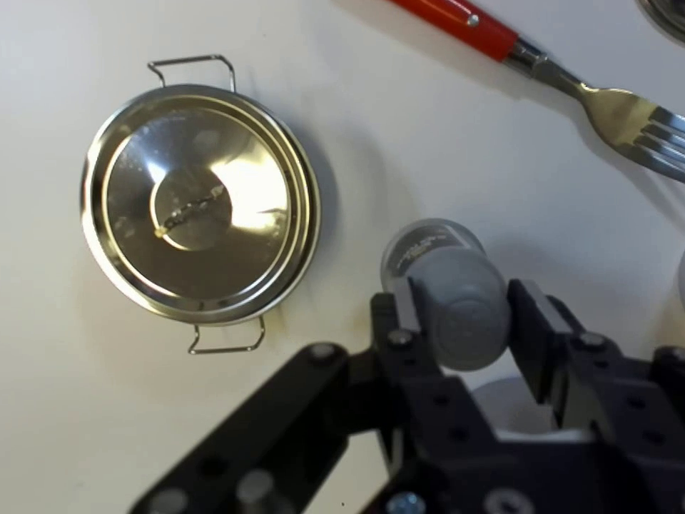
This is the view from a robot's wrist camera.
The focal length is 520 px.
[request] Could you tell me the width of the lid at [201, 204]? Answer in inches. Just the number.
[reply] 4.0
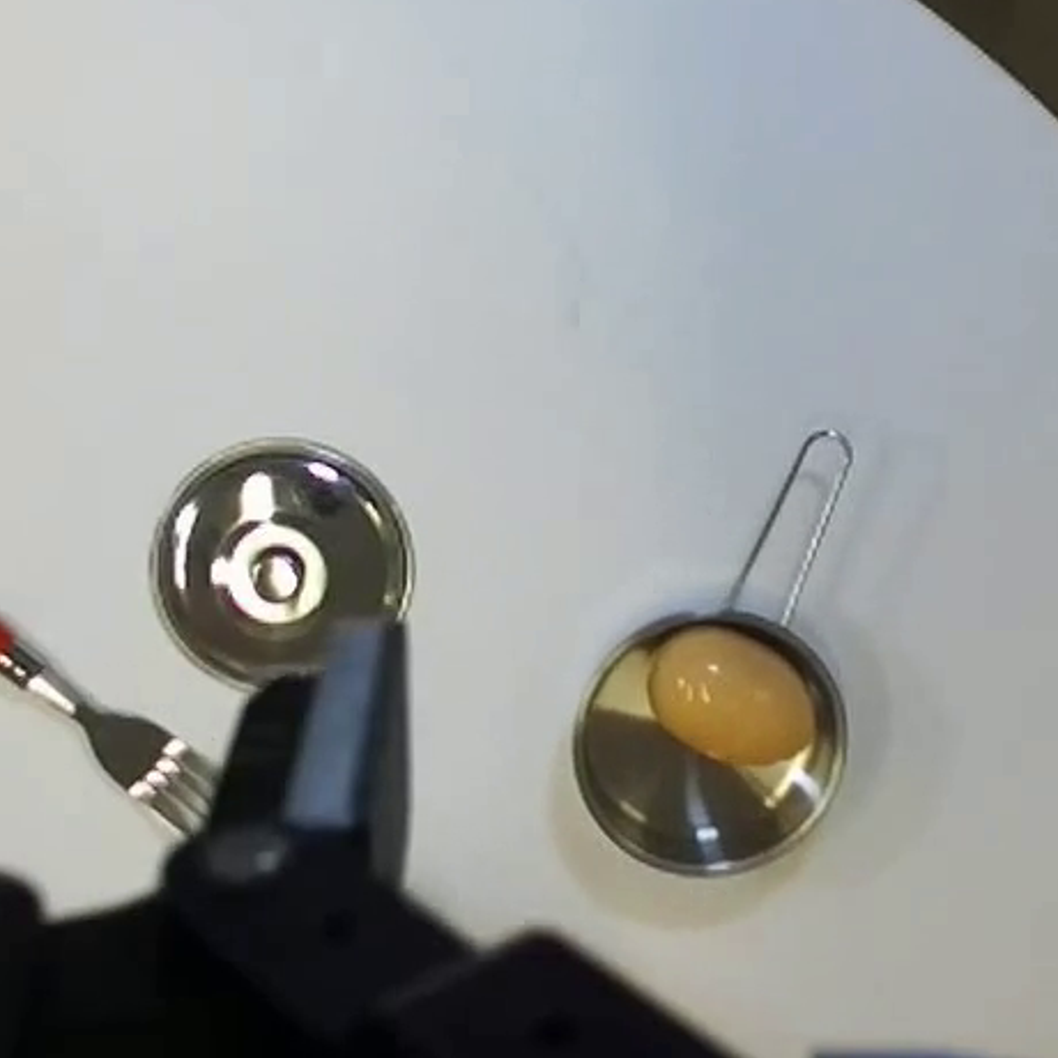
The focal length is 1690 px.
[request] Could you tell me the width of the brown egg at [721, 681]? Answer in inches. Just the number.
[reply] 2.5
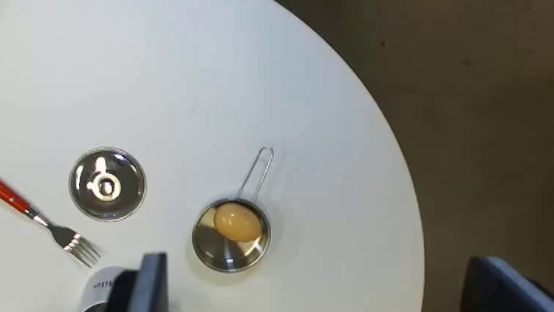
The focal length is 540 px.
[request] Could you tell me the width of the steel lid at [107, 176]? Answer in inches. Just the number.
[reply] 3.6
